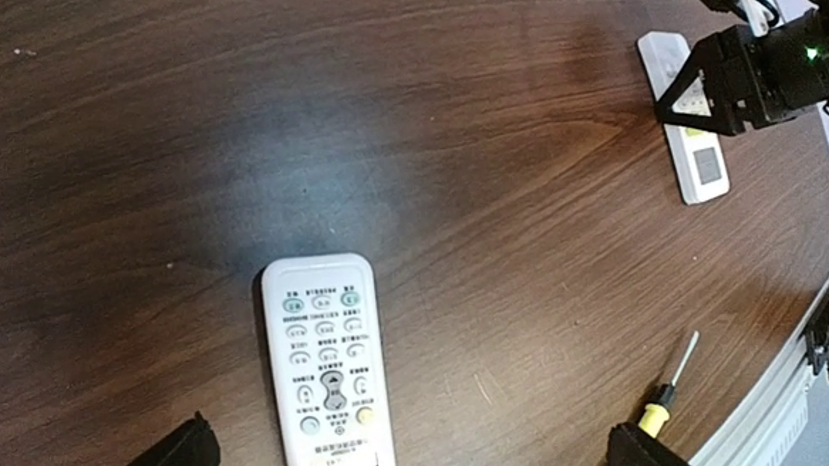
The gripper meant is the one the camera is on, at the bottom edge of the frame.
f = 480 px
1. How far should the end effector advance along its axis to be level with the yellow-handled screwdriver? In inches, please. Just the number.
5.1
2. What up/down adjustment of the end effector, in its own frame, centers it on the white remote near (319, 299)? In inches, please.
down 1.2
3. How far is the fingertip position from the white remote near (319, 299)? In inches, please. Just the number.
4.5
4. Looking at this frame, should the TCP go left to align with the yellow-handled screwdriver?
no
